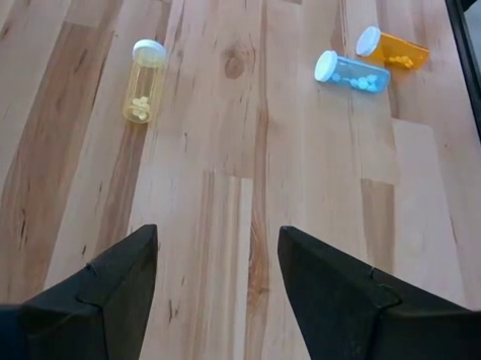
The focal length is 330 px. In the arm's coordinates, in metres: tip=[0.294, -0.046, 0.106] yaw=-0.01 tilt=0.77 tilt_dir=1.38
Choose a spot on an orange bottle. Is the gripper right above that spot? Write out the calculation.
Orange bottle: at (393, 48)
Going straight down, the gripper lands at: (179, 283)
Error right in the image ≈ 0.201 m
Error up in the image ≈ 0.221 m
Image right, in the arm's axes = (cos(yaw), sin(yaw)) = (cos(-0.01), sin(-0.01)) = (1.000, -0.010)
Image up, in the arm's axes = (-sin(yaw), cos(yaw)) = (0.010, 1.000)
Move = error right · image right + error up · image up = 0.201 · (1.000, -0.010) + 0.221 · (0.010, 1.000) = (0.203, 0.219) m
Goal = tip + move = (0.294, -0.046) + (0.203, 0.219) = (0.497, 0.173) m
Distance to move = √(0.203² + 0.219²) = 0.299 m
Lined up (within 0.02 m)? 0.299 ≥ 0.02, so no
